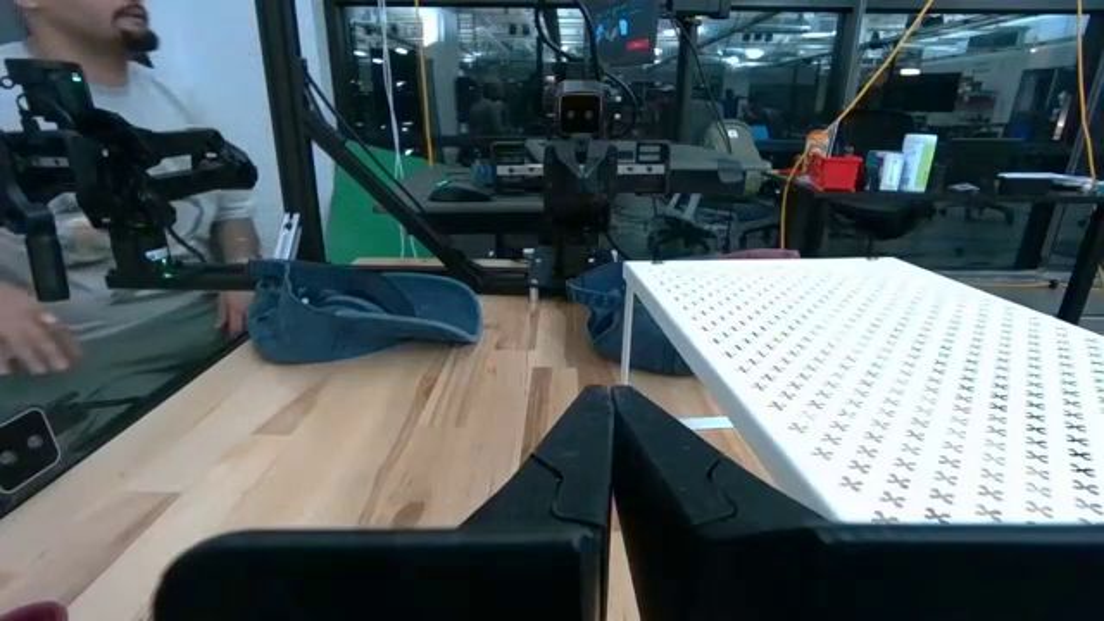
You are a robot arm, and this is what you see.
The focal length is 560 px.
Operator: How far does the blue hat at pixel (332, 311) extend at its longest?
Robot: 23.5cm
Operator: Estimate how far from the lens the blue hat at pixel (332, 311) is.
Robot: 54.5cm
